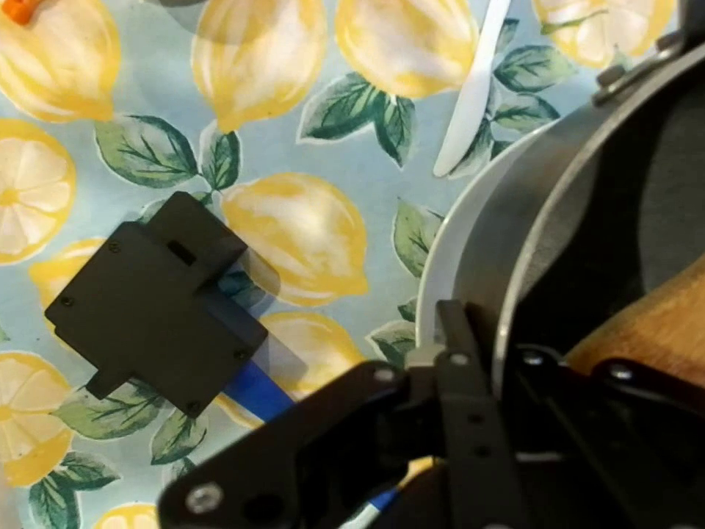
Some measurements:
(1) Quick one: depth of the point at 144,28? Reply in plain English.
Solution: I'd say 11.3 inches.
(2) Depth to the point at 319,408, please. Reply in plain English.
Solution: Around 4.3 inches.
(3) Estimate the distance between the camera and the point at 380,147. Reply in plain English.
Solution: 11.3 inches or so.
